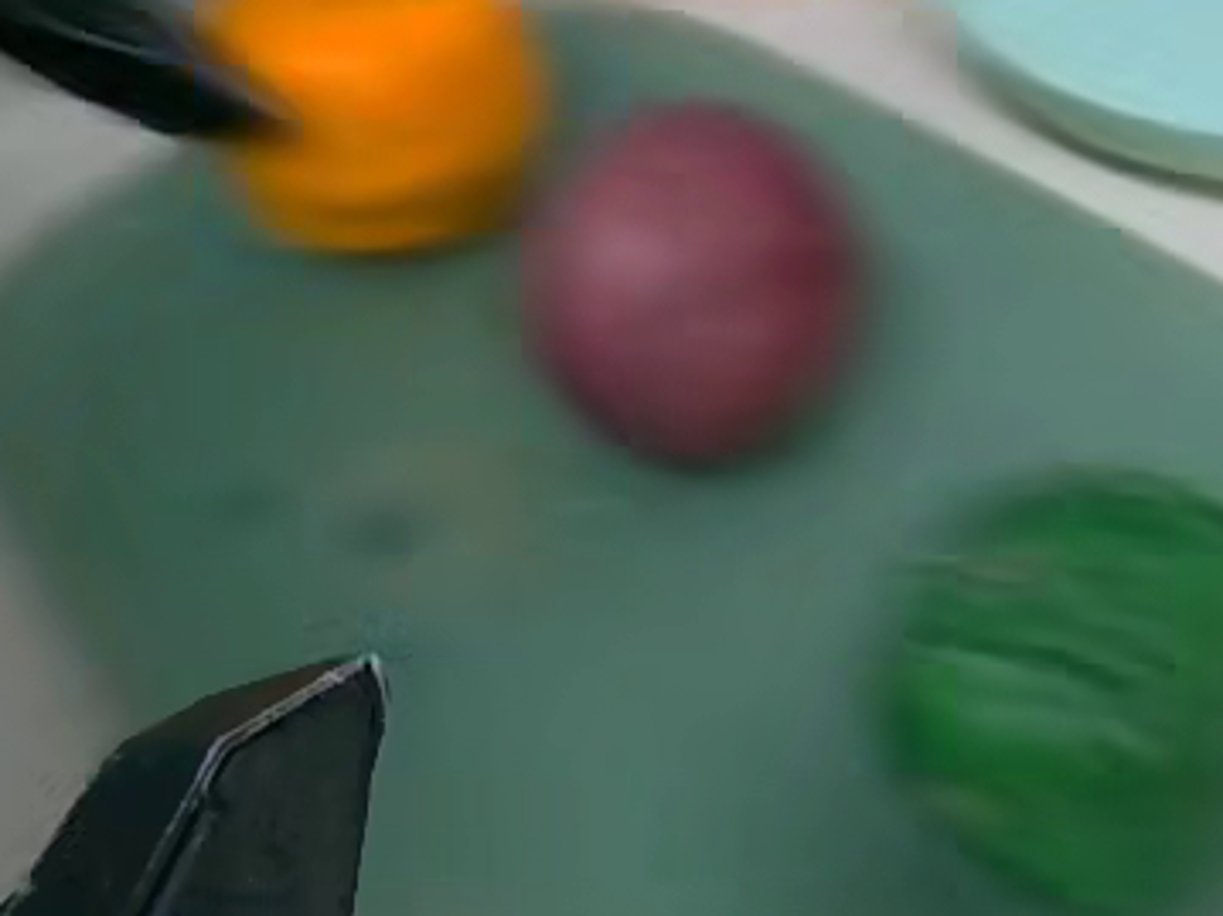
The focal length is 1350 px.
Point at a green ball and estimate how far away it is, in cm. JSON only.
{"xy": [1088, 689], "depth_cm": 16.5}
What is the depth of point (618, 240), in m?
0.217
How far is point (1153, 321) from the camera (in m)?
0.261
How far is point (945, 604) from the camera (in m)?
0.174
